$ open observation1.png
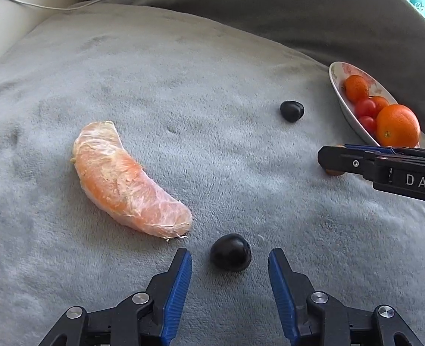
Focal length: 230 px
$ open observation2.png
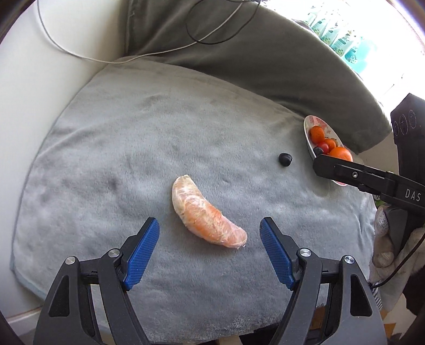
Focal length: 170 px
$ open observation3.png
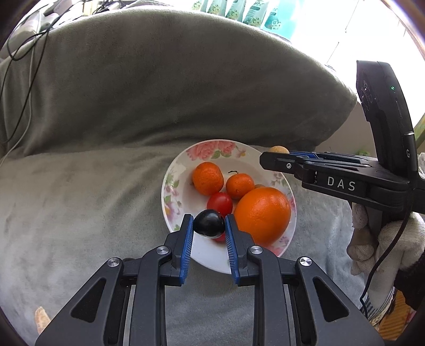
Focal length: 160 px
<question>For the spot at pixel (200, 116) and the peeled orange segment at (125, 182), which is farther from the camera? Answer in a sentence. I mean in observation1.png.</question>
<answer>The more distant is the spot at pixel (200, 116).</answer>
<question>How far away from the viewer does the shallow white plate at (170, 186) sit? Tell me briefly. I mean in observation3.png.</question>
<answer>Depth: 17.9 centimeters.</answer>
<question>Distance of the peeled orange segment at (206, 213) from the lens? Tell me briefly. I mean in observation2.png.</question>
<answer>Somewhere near 16.7 centimeters.</answer>
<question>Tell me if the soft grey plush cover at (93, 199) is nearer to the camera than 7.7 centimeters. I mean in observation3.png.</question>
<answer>no</answer>
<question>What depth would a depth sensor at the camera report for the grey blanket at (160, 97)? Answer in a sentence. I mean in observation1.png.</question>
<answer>It's 19.3 centimeters away.</answer>
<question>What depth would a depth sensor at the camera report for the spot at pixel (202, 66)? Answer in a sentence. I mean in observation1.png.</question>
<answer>It's roughly 22.6 centimeters from the lens.</answer>
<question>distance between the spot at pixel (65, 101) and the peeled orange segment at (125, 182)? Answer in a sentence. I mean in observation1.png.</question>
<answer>The distance is about 11.7 centimeters.</answer>
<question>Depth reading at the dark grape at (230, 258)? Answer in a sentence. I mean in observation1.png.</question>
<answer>That's 11.9 centimeters.</answer>
